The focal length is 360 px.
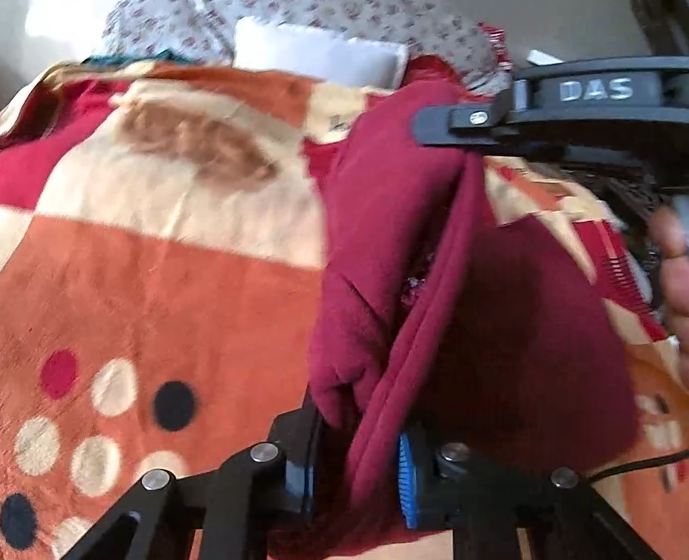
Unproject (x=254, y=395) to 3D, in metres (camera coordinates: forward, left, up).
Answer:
(0.205, 0.055, -0.069)

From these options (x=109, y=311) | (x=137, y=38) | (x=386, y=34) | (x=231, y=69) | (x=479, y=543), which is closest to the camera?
(x=479, y=543)

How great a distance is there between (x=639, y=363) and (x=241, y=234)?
0.503m

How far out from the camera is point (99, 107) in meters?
0.324

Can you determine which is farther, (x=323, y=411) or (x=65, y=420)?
(x=65, y=420)

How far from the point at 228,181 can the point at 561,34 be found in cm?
165.3

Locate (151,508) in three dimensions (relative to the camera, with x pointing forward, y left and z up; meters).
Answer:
(0.054, 0.040, -0.046)

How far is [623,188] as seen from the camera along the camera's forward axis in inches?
34.25

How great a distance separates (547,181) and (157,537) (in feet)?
2.973

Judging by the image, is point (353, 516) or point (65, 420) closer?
point (353, 516)

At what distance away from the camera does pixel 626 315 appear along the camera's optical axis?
1.412ft

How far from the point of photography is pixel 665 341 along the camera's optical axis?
15.62 inches

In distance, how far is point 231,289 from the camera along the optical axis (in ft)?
0.796

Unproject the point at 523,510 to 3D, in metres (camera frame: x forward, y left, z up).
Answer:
(0.056, -0.036, -0.047)

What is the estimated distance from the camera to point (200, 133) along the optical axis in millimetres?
332

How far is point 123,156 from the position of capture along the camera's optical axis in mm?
261

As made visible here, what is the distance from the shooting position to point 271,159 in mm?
369

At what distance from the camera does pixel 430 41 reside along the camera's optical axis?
0.806 metres

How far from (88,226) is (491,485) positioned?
294 mm

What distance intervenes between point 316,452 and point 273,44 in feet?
2.743

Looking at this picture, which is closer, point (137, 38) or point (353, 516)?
point (353, 516)

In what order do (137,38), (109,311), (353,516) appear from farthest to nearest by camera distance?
1. (137,38)
2. (109,311)
3. (353,516)

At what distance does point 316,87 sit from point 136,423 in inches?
19.70
